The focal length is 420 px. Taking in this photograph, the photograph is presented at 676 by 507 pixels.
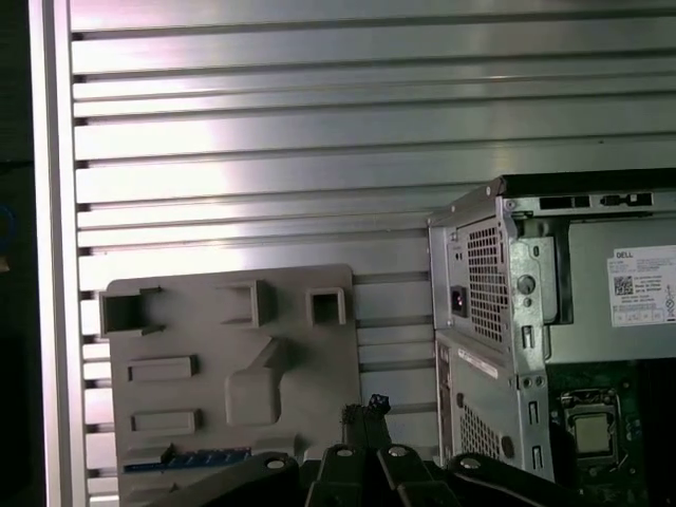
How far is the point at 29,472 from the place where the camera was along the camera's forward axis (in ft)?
3.733

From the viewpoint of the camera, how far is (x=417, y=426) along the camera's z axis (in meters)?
0.376

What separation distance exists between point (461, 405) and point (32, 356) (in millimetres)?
1275

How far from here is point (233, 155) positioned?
38.1 cm

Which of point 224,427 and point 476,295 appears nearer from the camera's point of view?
point 476,295

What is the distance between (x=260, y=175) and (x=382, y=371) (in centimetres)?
20.8

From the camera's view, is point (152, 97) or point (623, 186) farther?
point (152, 97)

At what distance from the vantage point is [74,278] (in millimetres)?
374

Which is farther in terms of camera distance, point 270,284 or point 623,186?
point 270,284

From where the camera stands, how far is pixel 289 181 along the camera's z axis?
1.246 ft

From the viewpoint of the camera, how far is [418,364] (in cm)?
37.8

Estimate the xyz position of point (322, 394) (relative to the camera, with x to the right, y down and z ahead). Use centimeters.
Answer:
(-1.2, 12.0, 36.9)

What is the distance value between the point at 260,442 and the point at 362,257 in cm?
18.5

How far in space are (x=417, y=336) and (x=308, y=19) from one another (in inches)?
12.11

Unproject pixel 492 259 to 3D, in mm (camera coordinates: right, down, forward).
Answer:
(100, 0, 267)

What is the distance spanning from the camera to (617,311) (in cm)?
22.5

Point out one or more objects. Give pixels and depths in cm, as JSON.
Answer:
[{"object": "grey fixture", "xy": [210, 337], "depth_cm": 36.7}]

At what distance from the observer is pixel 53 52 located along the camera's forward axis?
1.261 feet
